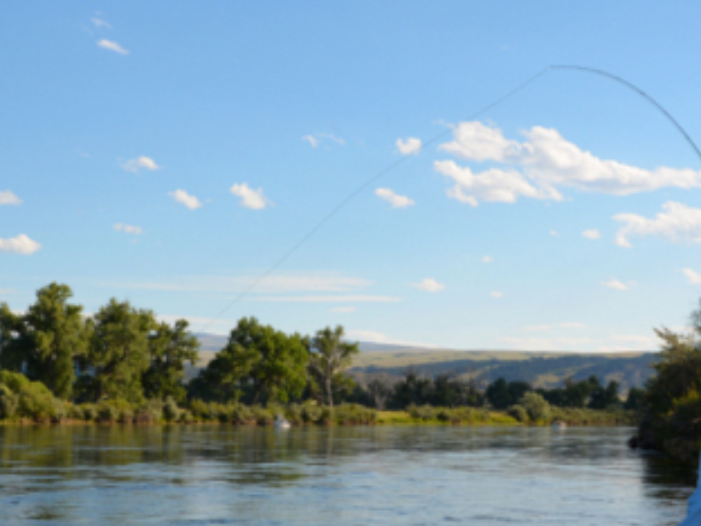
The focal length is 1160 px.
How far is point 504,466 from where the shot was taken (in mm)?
38013

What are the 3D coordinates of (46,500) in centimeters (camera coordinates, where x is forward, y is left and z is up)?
(2183, 577, -451)

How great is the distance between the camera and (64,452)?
138 ft

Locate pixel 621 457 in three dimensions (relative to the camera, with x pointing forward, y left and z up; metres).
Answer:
(44.29, -10.51, -7.56)

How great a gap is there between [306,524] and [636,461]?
25.0m

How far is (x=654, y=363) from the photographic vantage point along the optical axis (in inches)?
1904

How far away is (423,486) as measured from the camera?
28.0 metres

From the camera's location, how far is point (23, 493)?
2332cm

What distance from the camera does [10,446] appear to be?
1848 inches

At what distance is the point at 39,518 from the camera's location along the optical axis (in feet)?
61.1

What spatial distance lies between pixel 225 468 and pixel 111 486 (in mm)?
8261

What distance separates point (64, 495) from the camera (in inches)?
905

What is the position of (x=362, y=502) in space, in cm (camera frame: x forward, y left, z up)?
(2302, -25, -483)

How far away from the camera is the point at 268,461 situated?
1524 inches
